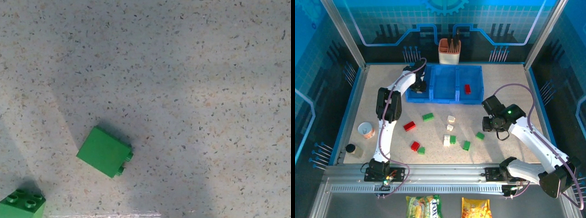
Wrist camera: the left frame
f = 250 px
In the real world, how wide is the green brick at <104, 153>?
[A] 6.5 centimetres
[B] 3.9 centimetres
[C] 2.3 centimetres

[B] 3.9 centimetres

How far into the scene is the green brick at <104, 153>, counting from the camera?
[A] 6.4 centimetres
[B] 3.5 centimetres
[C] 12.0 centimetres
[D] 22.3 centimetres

[D] 22.3 centimetres

